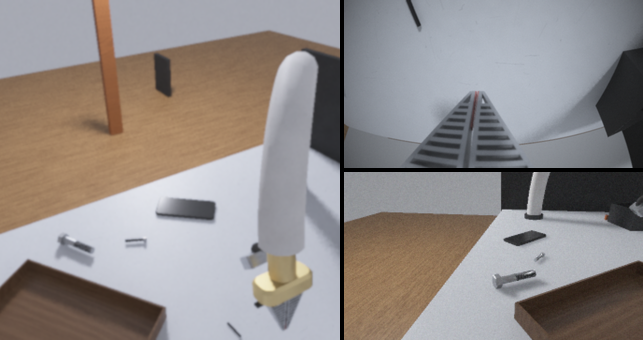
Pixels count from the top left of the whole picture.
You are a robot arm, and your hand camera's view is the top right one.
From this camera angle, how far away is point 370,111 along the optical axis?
228mm

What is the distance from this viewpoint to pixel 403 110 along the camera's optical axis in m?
0.213

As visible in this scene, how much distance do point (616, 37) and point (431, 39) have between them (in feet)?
0.694

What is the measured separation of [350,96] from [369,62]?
193 millimetres

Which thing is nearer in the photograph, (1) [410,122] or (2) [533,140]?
(1) [410,122]

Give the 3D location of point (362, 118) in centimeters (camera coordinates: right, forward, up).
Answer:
(-43.7, 27.4, -11.6)

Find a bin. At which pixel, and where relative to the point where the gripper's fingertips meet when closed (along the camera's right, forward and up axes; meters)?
[623, 94], offset (0.212, 0.029, -0.009)

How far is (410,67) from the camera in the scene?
136 mm

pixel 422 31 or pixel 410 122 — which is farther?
pixel 410 122

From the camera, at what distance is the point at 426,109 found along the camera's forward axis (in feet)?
0.680

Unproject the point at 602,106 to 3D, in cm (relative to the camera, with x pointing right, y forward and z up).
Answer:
(21.9, 20.2, -4.5)

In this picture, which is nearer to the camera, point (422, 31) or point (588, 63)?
point (422, 31)

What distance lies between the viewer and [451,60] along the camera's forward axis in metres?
0.133

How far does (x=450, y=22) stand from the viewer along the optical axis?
101mm

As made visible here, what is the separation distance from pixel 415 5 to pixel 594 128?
22.51 inches

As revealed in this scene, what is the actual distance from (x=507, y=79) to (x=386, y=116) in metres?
0.301

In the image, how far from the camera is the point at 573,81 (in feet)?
0.545

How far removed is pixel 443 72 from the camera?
0.475 feet
